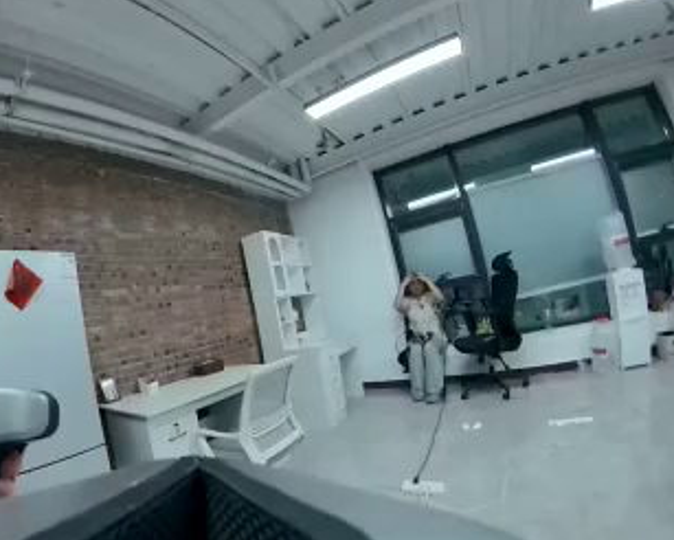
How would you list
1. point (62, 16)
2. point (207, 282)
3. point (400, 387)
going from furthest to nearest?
point (400, 387) > point (207, 282) > point (62, 16)

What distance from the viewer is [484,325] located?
3.438 meters

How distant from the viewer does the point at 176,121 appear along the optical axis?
235.6 centimetres

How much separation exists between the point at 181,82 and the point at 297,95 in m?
1.009

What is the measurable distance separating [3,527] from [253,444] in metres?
1.590

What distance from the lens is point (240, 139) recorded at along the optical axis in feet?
10.055

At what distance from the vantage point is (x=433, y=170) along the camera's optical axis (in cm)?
397.5

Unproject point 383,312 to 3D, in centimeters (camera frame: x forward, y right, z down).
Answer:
(376.2, 50.9, 45.8)

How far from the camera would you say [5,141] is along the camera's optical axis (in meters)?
1.166

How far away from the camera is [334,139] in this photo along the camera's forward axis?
3.782 metres

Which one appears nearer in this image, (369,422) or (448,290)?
(369,422)

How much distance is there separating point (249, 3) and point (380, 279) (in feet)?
9.389

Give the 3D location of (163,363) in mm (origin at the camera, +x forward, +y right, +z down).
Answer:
(1915, -1108, 619)

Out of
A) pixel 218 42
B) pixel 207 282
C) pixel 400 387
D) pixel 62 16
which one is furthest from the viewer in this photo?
pixel 400 387

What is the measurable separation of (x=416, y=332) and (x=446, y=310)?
422mm

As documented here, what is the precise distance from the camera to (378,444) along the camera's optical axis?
2246 millimetres

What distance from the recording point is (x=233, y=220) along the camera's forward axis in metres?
3.056

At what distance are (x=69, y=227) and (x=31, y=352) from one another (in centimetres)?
102.9

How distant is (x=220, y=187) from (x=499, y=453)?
9.783 feet

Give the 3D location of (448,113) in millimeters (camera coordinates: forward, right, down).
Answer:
(3534, 1230, -1611)

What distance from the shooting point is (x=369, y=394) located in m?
3.594

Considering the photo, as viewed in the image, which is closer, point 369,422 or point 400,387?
point 369,422

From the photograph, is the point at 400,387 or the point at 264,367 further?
the point at 400,387
